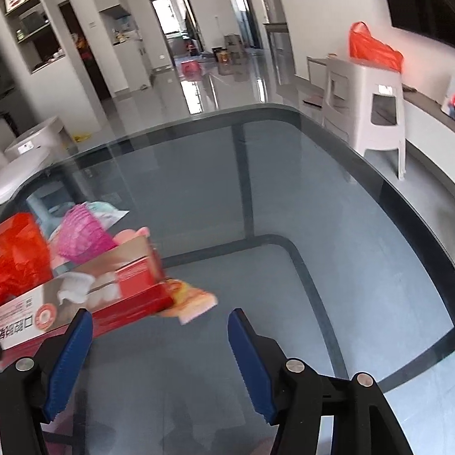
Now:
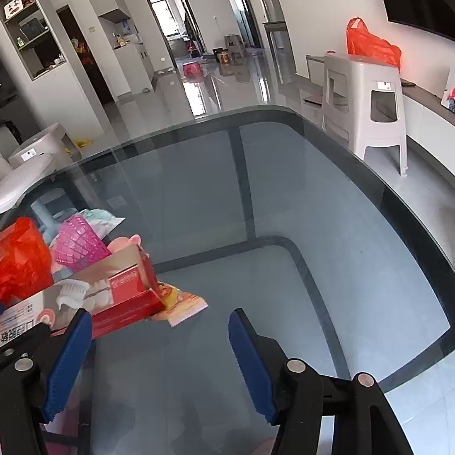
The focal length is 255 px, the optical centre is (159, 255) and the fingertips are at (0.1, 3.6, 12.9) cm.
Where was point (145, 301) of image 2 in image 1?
[153, 296]
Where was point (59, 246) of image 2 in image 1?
[61, 238]
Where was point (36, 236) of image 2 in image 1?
[34, 231]
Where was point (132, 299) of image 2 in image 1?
[141, 294]
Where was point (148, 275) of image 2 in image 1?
[157, 268]
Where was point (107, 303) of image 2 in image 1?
[113, 297]
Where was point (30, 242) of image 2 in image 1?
[29, 238]
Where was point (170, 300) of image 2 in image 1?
[180, 296]
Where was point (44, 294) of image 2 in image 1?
[44, 288]
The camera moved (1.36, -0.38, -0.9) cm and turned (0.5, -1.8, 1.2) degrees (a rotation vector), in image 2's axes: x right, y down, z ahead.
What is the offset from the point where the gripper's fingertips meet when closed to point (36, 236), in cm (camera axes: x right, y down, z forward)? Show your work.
Same point in image 1: (34, 231)
Lens distortion: too large to triangulate
Depth by eye ≈ 25.4 cm
Right of the camera ≈ -13.4 cm
Down from the camera ≈ -2.1 cm
From the fingertips = (right, down, depth) - fingertips = (-13.4, -2.1, 25.4) - (0.1, 3.6, 12.9) = (-13.5, -5.7, 12.5) cm
Would closing now pinch that exact spot? no
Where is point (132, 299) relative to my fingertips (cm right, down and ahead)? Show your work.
Same point in image 1: (141, 294)
Lens distortion: small
Without the rotation = (141, 294) rotated by (-0.5, 1.8, -1.2) degrees = (150, 296)
Shift in x = 150 - 132 = 18 px
Pixels from centre = 150 - 159 = -9 px
Depth = (focal length * move right - pixels from centre * move ahead) / shift = (255 * 1.36 - (-9) * (-0.9)) / 18 = (346.8 - 8.1) / 18 = 338.7 / 18 = 18.8 cm
Right of the camera = (x - centre x) * depth / focal length = (132 - 159) * 18.8 / 255 = -2.0 cm
Down from the camera = (y - centre y) * depth / focal length = (299 - 255) * 18.8 / 255 = 3.2 cm
From the fingertips = (right, down, depth) - fingertips = (-2.0, 3.2, 18.8) - (0.1, 3.6, 12.9) = (-2.1, -0.4, 5.9) cm
Would closing now pinch that exact spot? no
